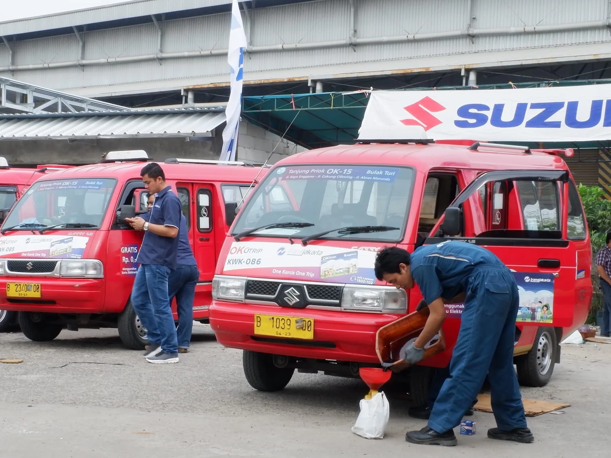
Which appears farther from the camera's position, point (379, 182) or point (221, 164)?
point (221, 164)

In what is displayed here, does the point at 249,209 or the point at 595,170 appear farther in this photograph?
the point at 595,170

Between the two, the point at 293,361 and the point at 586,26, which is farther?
the point at 586,26

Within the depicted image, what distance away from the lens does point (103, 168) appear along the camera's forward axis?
10.6 m

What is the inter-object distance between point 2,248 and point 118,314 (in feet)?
5.13

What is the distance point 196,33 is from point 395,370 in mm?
27740

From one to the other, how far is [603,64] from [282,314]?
70.7 feet

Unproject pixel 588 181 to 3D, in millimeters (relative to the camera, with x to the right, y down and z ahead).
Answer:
(6939, -1166, 22625)

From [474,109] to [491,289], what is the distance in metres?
7.40

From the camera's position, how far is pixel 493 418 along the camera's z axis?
7.04 m

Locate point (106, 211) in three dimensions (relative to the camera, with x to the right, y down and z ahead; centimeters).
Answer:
(-222, -19, 1004)

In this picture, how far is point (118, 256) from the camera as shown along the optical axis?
9980mm

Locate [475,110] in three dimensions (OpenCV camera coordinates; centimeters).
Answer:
(239, -167, 1290)

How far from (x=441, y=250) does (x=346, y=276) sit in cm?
85

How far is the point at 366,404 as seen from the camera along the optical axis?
613 centimetres

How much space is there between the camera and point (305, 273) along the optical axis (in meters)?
6.75

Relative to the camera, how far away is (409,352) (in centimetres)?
618

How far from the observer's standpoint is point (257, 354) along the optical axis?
763 centimetres

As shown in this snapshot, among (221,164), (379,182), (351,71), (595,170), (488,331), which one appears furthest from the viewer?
(351,71)

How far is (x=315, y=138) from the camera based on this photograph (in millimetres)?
19712

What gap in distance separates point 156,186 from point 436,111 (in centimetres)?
559

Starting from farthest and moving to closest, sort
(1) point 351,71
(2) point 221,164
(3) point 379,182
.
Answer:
(1) point 351,71
(2) point 221,164
(3) point 379,182

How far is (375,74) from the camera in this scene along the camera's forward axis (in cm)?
2822
